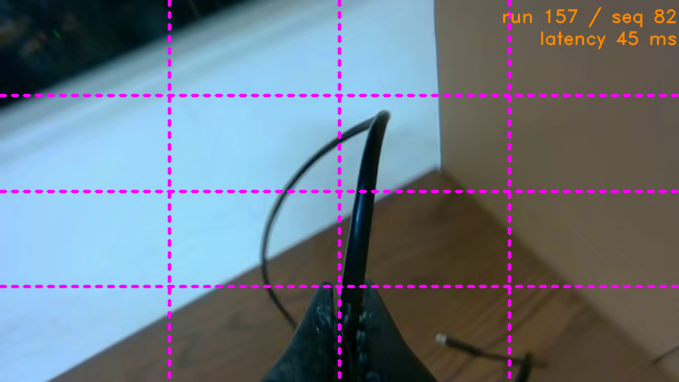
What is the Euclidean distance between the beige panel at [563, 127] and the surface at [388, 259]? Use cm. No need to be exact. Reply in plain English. 32 centimetres
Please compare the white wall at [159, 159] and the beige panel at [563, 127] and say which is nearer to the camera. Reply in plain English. The beige panel is closest.
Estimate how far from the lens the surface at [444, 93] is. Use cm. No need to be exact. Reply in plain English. That's 55 centimetres.
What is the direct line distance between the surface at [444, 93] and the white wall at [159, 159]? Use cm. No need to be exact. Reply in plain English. Close to 43 centimetres.
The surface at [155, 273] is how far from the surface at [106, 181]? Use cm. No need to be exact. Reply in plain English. ~18 centimetres
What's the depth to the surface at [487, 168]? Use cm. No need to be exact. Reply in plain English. Somewhere near 54 centimetres.
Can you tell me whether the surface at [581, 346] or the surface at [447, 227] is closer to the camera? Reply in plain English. That would be the surface at [581, 346].
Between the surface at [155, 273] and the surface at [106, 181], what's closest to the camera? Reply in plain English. The surface at [106, 181] is closer to the camera.
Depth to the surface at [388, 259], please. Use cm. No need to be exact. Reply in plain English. It's 58 centimetres away.
